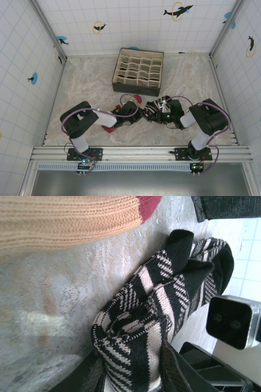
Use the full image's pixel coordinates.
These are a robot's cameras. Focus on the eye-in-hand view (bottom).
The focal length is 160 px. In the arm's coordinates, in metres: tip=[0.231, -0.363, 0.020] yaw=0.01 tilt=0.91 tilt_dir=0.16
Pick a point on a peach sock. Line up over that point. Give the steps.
Peach sock: pixel (61, 220)
Spot straight below the gripper: (114, 340)
Offset right in the image ≈ -0.031 m
Offset up in the image ≈ 0.069 m
Image right, in the arm's axes = (cos(yaw), sin(yaw)) = (cos(0.01), sin(0.01)) = (1.000, 0.010)
Image up, in the arm's axes = (-sin(yaw), cos(yaw)) = (-0.010, 1.000)
Move = offset right × image right + offset up × image up = -0.031 × (1.000, 0.010) + 0.069 × (-0.010, 1.000) = (-0.032, 0.069) m
Goal = tip + move = (0.231, -0.363) + (-0.032, 0.069) = (0.199, -0.294) m
Distance to move = √((-0.032)² + 0.069²) = 0.076 m
Lined up before moving (within 0.02 m)? 0.076 ≥ 0.02, so no
